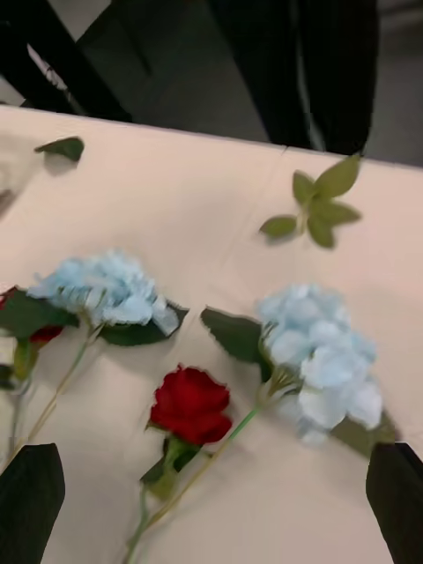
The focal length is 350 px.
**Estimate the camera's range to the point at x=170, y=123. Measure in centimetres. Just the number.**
174.4

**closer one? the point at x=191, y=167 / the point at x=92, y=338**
point at x=92, y=338

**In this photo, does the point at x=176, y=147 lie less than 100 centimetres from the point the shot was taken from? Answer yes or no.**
yes

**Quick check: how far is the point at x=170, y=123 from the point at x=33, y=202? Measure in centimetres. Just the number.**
131.0

